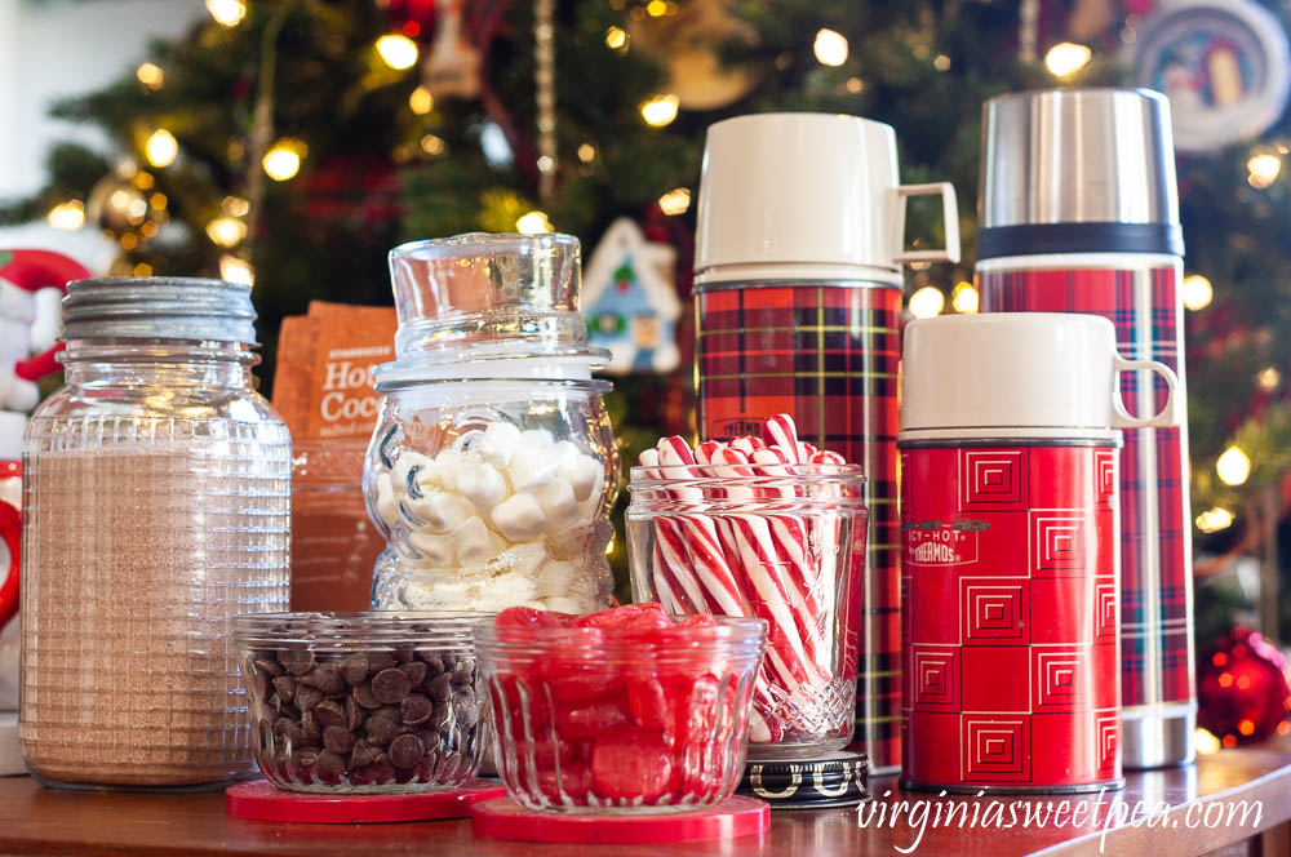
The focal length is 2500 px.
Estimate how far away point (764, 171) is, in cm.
100.6
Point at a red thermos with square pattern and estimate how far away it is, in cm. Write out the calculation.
Location: (1014, 554)
Edge pixels: (1010, 790), (1017, 318)
Size in the image = √((1017 - 1010)² + (790 - 318)²) = 472 px
Physical size ≈ 18.0 cm
Distance = focal length × physical size / size in the image = 2500 × 18.0 / 472 = 95.3 cm
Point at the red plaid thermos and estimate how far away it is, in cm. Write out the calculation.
Location: (1143, 301)
Edge pixels: (1065, 94), (1184, 760)
Size in the image = √((1184 - 1065)² + (760 - 94)²) = 677 px
Physical size ≈ 28.1 cm
Distance = focal length × physical size / size in the image = 2500 × 28.1 / 677 = 103.8 cm
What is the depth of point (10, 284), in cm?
115.3
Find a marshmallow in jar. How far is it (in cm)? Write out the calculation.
Location: (492, 434)
Edge pixels: (489, 235), (495, 609)
Size in the image = √((495 - 489)² + (609 - 235)²) = 374 px
Physical size ≈ 14.9 cm
Distance = focal length × physical size / size in the image = 2500 × 14.9 / 374 = 99.6 cm
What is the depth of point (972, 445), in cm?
95.3
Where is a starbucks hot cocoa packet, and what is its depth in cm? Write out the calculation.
Location: (331, 449)
Edge pixels: (328, 609), (333, 305)
Size in the image = √((333 - 328)² + (609 - 305)²) = 304 px
Physical size ≈ 14.0 cm
Distance = focal length × physical size / size in the image = 2500 × 14.0 / 304 = 115.1 cm
